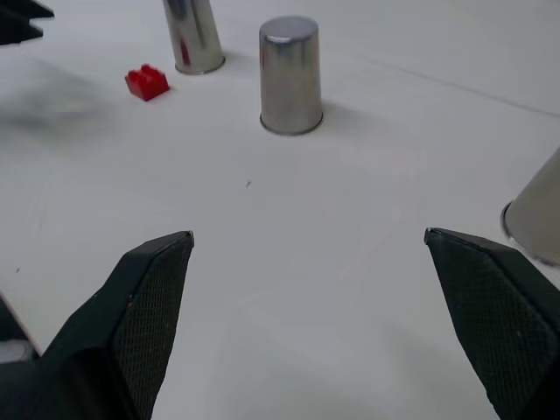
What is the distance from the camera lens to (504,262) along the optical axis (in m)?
0.072

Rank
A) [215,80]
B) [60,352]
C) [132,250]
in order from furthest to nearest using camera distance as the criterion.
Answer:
[215,80] > [132,250] > [60,352]

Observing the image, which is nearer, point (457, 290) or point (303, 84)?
point (457, 290)

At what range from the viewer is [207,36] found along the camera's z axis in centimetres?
35.5

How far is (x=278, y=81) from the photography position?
0.264 meters

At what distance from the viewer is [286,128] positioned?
11.41 inches

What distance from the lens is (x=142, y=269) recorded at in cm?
7.2

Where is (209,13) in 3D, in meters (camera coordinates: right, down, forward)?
(-0.067, -0.200, 0.348)

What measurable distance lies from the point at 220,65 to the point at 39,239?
0.252 m

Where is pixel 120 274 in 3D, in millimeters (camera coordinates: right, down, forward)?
(-32, 13, 71)

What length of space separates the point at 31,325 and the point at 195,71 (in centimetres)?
28.2

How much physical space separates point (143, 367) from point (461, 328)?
0.074 meters

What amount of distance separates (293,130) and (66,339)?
25.5cm

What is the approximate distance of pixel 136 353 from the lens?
0.065 metres

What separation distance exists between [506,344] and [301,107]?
0.787 ft

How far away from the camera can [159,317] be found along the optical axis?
75 mm

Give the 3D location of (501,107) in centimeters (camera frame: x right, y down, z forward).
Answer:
(19.7, -9.0, 29.8)

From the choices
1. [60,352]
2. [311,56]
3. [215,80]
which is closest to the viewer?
[60,352]

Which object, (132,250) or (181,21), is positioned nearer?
(132,250)

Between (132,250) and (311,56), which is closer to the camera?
(132,250)

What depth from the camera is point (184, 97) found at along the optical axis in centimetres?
34.3

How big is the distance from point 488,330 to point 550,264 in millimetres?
157

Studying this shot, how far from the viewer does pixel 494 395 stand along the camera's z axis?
0.071m
